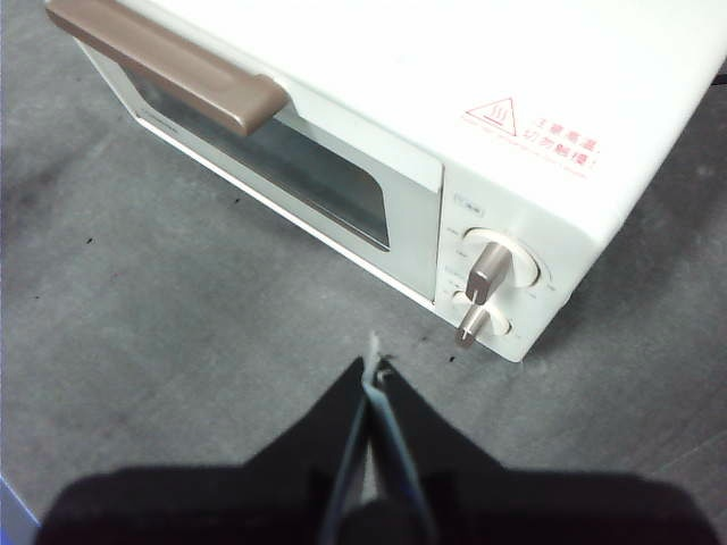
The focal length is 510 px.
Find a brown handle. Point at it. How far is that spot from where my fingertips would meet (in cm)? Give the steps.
Where the fingertips would meet: at (372, 369), depth ≈ 13.4 cm
Brown handle: at (241, 101), depth ≈ 21.5 cm
Ahead = object depth − fingertip depth = 21.5 − 13.4 = 8.1 cm
Right of the fingertips ≈ -5.5 cm
Down from the fingertips ≈ -9.7 cm
Straight-line distance = √(ahead² + right² + down²) = √(8.1² + (-5.5)² + (-9.7)²) = 13.8 cm
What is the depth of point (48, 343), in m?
0.378
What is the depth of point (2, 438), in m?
0.353
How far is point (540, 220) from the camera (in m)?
0.183
